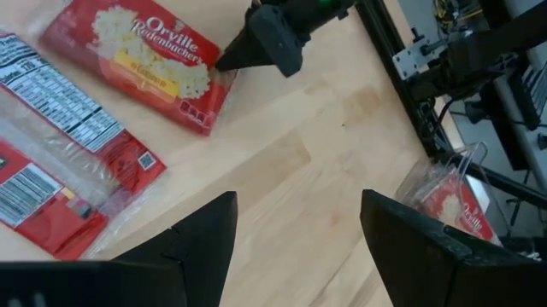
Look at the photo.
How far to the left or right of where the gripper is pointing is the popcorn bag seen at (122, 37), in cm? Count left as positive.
15.3
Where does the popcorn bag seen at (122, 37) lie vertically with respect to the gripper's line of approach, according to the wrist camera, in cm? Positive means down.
-7.3
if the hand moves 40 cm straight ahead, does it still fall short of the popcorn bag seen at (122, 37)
Nope.
